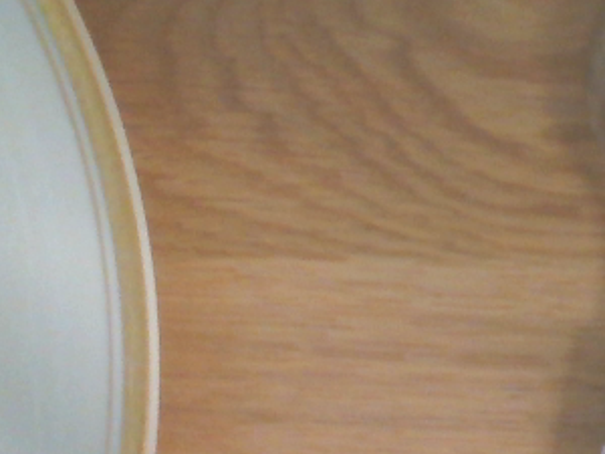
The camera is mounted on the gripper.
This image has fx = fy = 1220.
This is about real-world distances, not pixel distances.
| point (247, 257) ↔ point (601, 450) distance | 67 mm |
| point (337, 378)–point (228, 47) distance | 59 mm |
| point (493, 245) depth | 201 mm |
